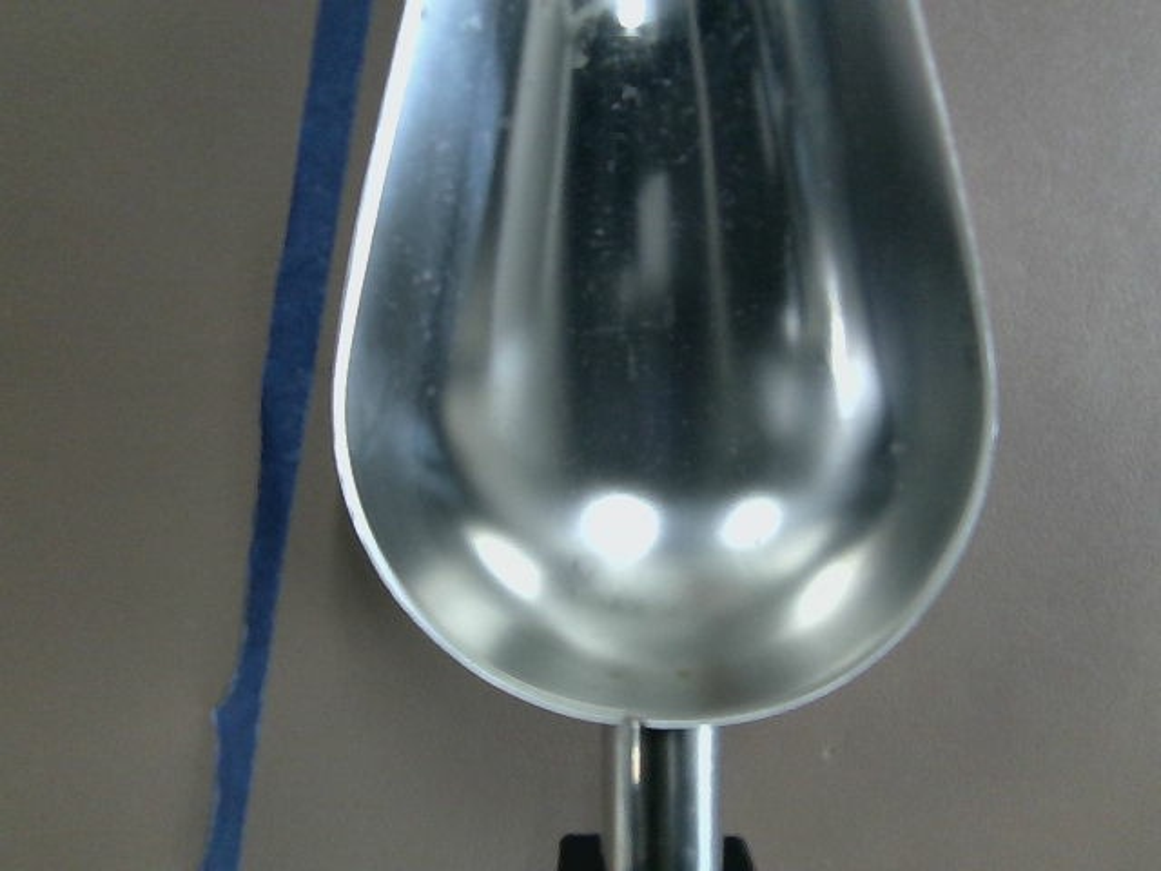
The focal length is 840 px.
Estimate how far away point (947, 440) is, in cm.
16.3
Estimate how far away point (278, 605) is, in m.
0.173
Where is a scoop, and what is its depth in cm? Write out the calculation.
Position in the image: (666, 389)
Endpoints: (336, 435), (993, 435)
Apparent size = 993 - 336 = 657 px
Actual size: about 12.8 cm
Depth = focal length * actual size / apparent size = 840 * 12.8 / 657 = 16.4 cm
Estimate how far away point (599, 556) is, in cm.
14.5
